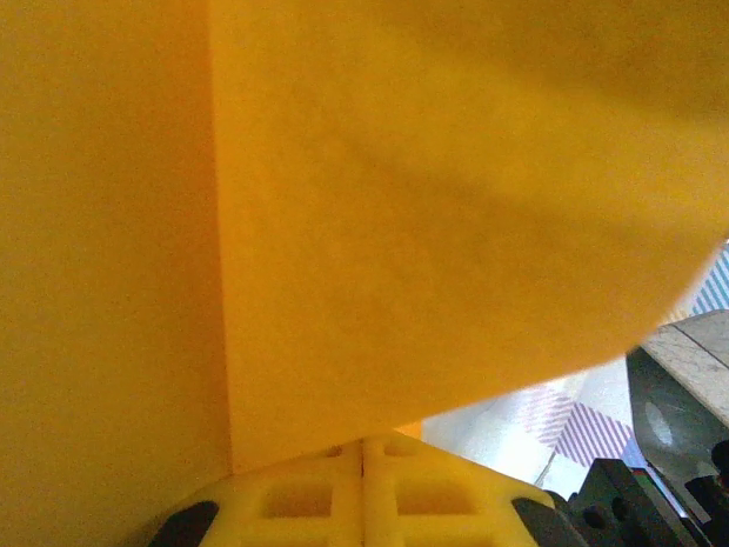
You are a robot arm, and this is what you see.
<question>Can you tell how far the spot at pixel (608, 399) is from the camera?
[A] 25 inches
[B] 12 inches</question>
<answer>[A]</answer>
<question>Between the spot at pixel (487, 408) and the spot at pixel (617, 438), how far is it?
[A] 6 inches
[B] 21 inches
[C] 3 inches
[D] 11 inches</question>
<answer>[B]</answer>
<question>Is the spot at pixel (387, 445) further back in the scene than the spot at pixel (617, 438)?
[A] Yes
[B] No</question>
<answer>[B]</answer>
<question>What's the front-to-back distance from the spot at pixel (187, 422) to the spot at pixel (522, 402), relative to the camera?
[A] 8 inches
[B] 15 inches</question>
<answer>[A]</answer>
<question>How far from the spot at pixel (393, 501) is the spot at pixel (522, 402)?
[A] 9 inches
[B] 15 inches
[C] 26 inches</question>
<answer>[A]</answer>
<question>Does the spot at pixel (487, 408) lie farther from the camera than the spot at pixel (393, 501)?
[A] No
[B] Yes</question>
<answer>[B]</answer>
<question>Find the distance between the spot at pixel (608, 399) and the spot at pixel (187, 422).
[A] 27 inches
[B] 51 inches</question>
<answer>[A]</answer>
